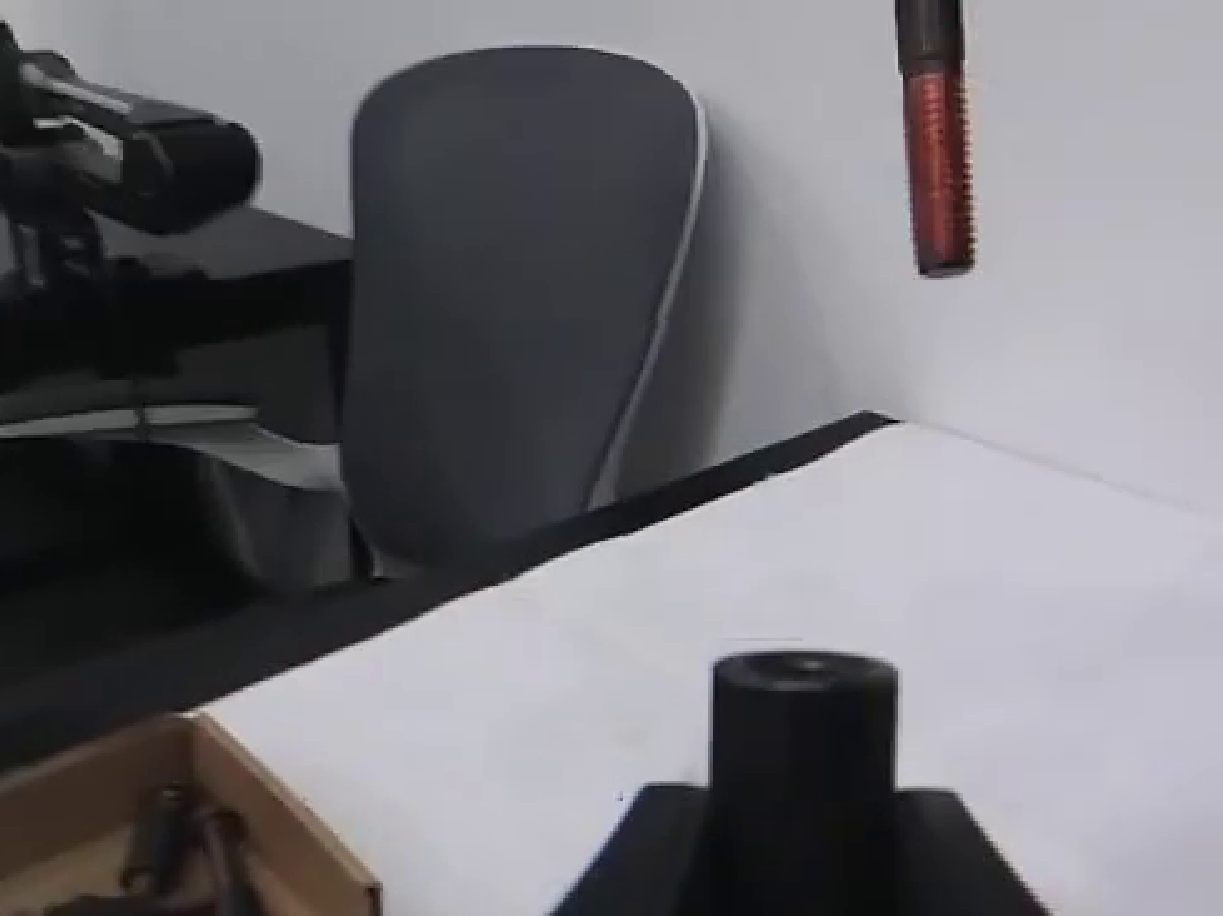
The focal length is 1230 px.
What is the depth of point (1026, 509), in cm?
83.0
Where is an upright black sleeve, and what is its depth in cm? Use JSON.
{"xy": [806, 724], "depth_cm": 10.6}
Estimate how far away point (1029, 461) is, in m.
0.908
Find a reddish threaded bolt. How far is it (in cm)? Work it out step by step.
Pixel: (936, 158)
Opposite edges: (935, 68), (944, 273)
Size in the image = sqrt((944 - 935)^2 + (273 - 68)^2) = 205 px
True size ≈ 2.8 cm
Distance = focal length * true size / size in the image = 1230 * 2.8 / 205 = 16.8 cm
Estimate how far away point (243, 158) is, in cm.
105.7
